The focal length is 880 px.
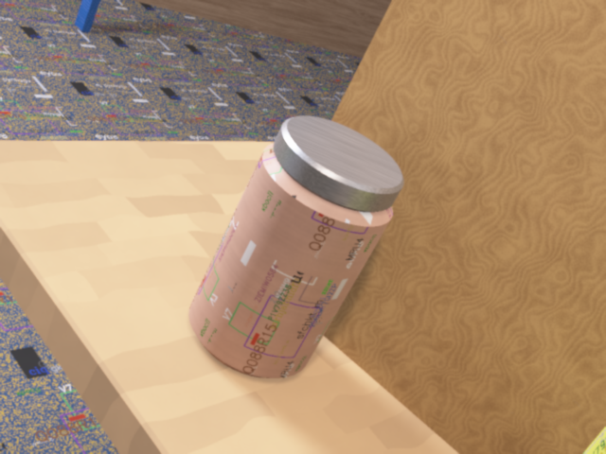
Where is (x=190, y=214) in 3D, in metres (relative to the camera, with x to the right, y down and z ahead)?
(-0.077, -0.009, 0.600)

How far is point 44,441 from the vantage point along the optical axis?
4.792 feet

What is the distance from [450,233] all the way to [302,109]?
9.067 ft

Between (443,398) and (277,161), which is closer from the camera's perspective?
(277,161)

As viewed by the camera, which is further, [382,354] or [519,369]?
[382,354]

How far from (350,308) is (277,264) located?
103 millimetres

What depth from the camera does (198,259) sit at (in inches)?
21.97

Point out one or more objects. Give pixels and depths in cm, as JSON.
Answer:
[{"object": "jar", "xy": [294, 247], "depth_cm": 43.7}]

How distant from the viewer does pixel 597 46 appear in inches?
16.73

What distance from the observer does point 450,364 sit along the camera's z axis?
501 millimetres

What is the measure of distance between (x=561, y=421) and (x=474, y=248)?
0.339 ft

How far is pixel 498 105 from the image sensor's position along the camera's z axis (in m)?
0.458

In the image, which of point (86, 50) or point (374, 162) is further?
point (86, 50)

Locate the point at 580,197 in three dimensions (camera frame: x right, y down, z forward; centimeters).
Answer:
(14.0, -1.5, 44.2)

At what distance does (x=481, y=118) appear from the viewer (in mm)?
464

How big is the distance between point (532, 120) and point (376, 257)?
0.124m

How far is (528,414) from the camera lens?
0.479 m

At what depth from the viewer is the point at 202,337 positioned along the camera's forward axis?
48.0 cm
